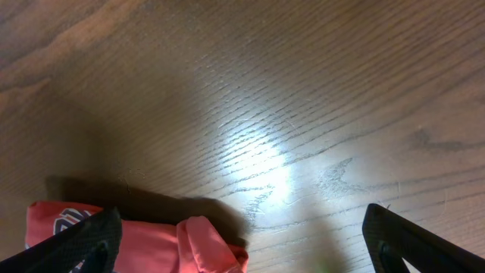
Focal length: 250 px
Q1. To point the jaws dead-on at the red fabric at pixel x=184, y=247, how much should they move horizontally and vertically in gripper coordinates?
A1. left 2.0 inches, down 4.5 inches

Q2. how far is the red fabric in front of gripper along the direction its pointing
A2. about 3.5 inches

